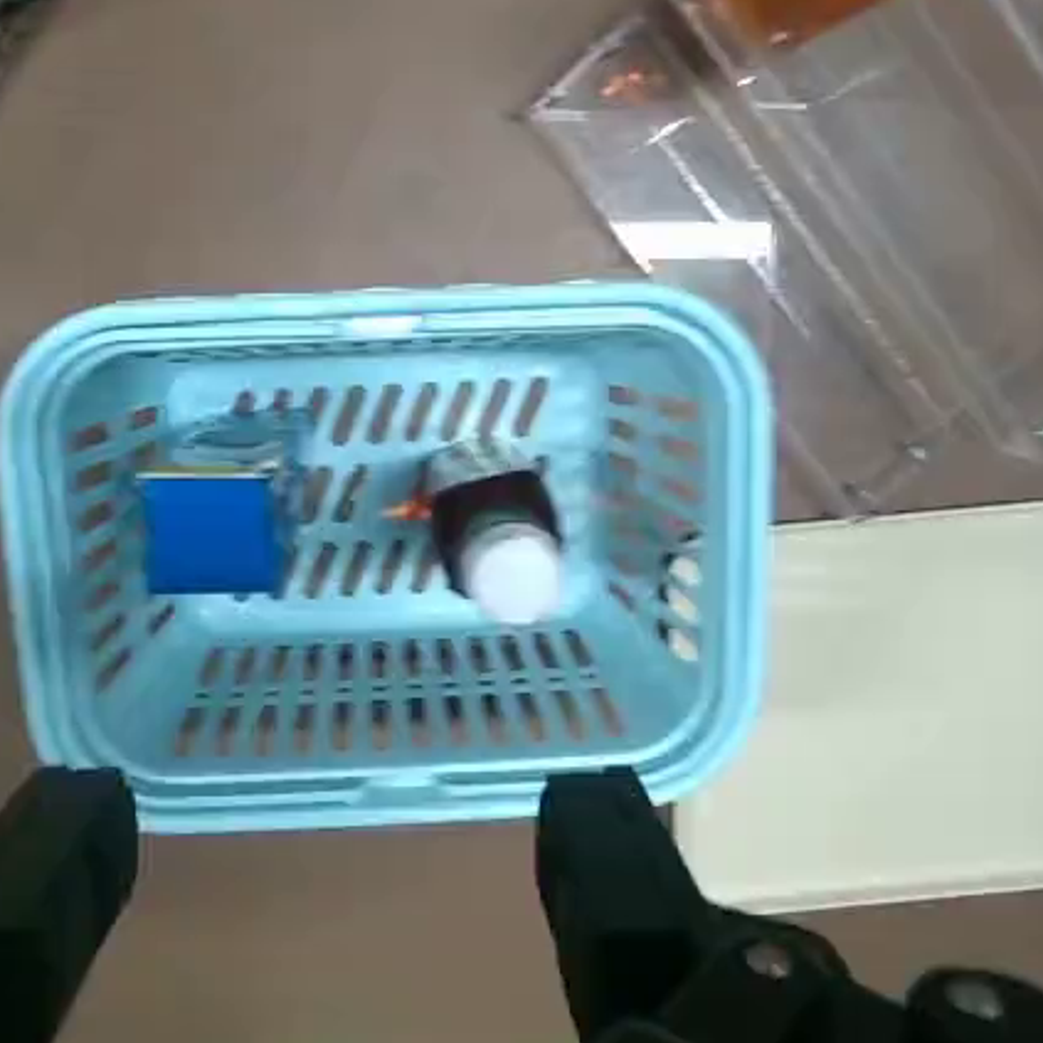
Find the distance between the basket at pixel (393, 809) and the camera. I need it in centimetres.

roughly 42.2 cm

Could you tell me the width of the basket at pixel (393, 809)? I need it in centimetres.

roughly 32.3 cm

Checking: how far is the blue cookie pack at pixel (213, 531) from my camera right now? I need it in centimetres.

roughly 40.2 cm

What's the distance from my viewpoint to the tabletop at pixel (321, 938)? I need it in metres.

roughly 0.637 m

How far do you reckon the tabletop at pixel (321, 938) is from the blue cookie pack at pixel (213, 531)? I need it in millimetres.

roughly 370 mm

